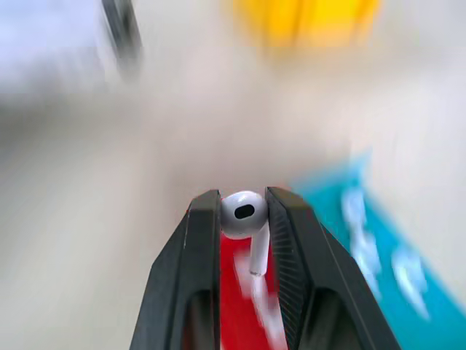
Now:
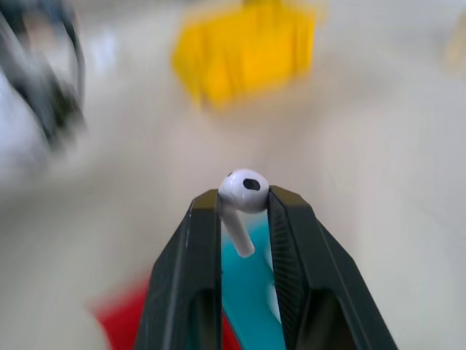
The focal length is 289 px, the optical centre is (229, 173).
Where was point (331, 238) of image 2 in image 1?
on the gripper
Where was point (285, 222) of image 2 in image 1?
on the gripper
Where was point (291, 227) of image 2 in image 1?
on the gripper
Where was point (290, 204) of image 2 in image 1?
on the gripper
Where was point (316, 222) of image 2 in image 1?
on the gripper
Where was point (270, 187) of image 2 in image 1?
on the gripper
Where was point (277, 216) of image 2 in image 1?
on the gripper
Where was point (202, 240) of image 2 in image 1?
on the gripper
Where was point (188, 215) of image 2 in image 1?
on the gripper
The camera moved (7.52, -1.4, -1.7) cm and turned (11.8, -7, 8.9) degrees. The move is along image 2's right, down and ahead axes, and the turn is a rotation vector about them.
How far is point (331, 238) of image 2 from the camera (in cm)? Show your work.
Match in image 1: it moves with the camera, so can't triangulate
Estimated depth: about 6.9 cm
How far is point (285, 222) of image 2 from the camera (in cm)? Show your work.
Match in image 1: it moves with the camera, so can't triangulate
Estimated depth: about 7.3 cm
